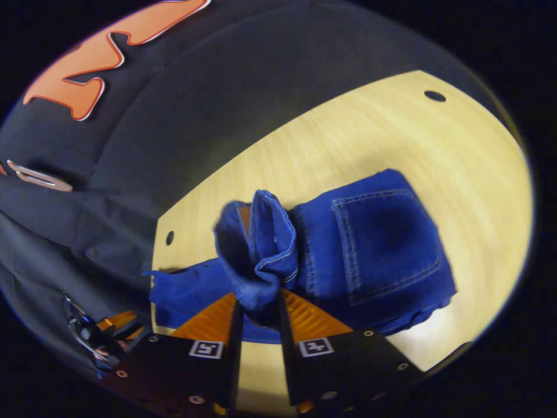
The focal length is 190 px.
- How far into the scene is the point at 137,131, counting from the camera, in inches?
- 10.8 inches
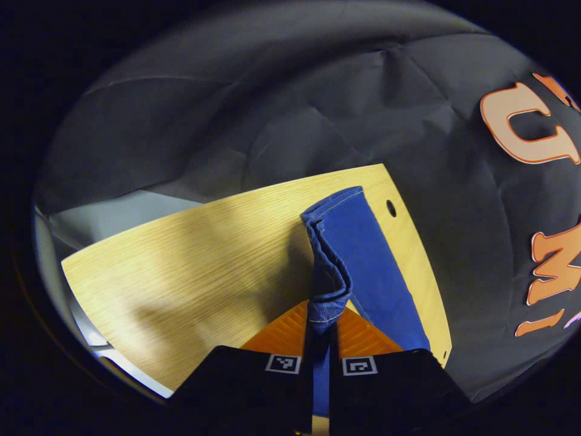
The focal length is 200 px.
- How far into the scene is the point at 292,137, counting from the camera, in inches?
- 28.9 inches
